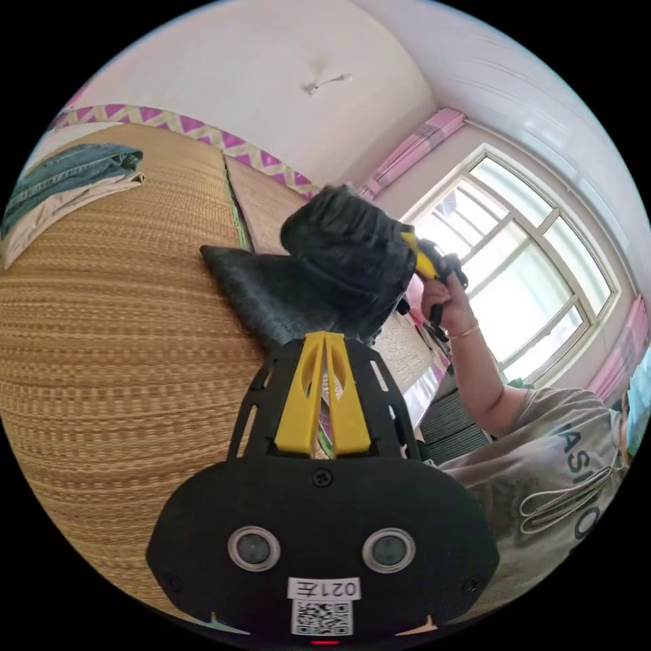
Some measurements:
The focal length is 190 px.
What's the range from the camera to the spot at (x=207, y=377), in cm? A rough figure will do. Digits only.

22

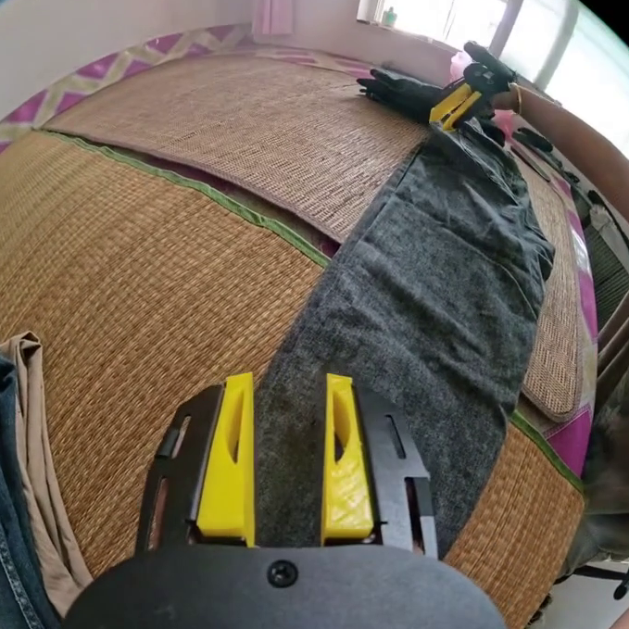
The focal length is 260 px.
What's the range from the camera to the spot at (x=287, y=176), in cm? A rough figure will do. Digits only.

50

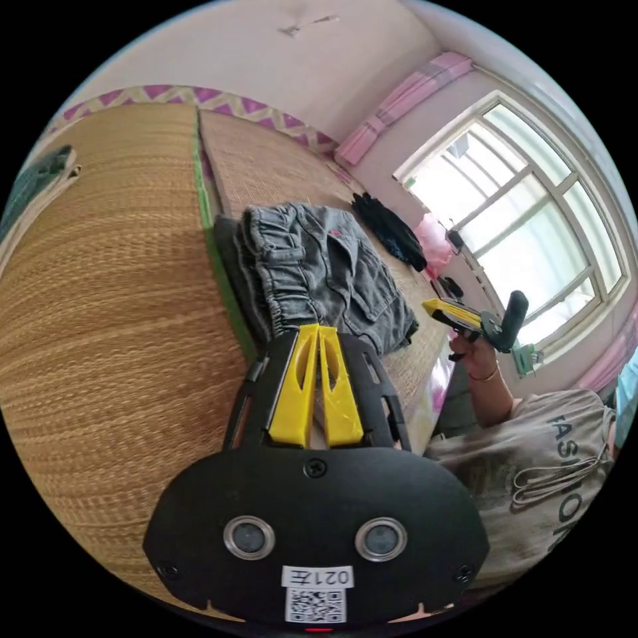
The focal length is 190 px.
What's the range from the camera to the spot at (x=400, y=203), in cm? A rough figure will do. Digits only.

186

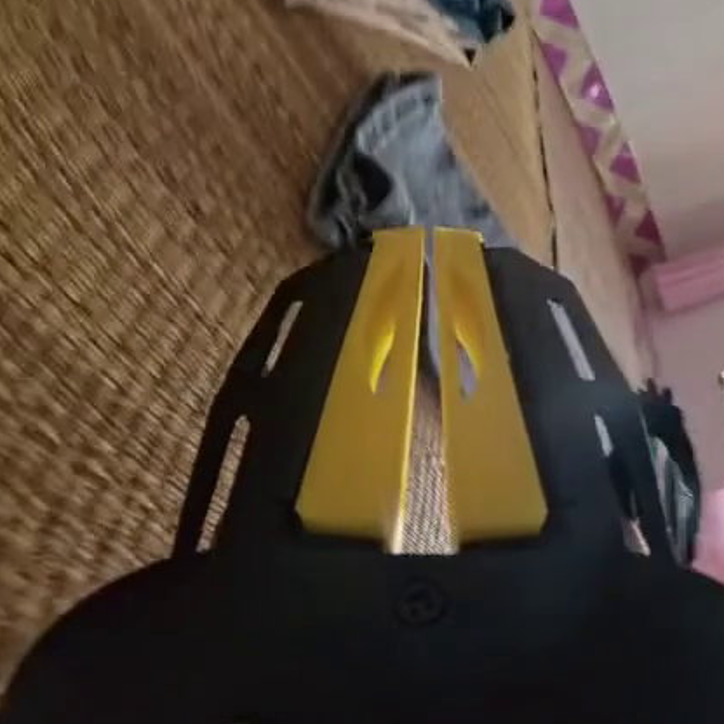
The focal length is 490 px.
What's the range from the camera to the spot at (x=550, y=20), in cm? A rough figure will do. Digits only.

198

